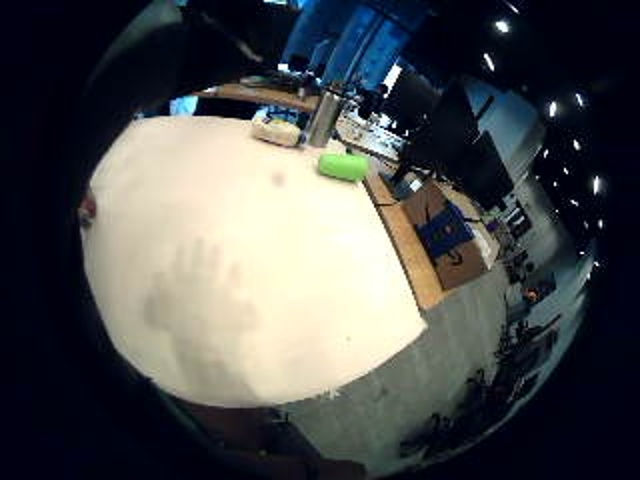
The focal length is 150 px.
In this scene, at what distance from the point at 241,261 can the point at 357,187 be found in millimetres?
344

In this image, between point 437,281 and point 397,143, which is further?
point 397,143

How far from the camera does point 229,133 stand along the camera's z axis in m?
0.358

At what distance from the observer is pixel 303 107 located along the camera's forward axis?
0.484 meters

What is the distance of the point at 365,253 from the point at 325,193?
6.46 inches

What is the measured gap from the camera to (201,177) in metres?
0.254

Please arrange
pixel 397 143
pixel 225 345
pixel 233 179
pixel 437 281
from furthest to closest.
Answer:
pixel 397 143 → pixel 437 281 → pixel 233 179 → pixel 225 345

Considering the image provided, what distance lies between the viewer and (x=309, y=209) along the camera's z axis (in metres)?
0.318

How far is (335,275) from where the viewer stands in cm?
26.1

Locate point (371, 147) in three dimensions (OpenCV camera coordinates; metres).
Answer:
(0.230, -0.347, 0.685)

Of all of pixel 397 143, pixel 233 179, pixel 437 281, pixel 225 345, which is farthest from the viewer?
pixel 397 143

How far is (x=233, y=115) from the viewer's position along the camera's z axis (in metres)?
0.670

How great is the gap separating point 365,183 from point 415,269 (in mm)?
323

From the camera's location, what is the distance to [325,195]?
1.175ft

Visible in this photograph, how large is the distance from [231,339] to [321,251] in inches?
7.82

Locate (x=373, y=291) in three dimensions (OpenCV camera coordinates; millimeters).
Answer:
(95, 138, 271)

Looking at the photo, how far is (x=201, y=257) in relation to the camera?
0.185m

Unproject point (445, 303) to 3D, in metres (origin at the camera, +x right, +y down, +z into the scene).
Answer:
(1.359, 0.942, 1.289)

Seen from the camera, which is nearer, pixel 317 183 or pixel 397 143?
pixel 317 183

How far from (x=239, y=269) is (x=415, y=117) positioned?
119.8 cm

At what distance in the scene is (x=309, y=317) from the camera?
205 mm

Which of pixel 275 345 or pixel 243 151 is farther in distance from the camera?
pixel 243 151

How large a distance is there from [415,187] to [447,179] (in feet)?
0.512
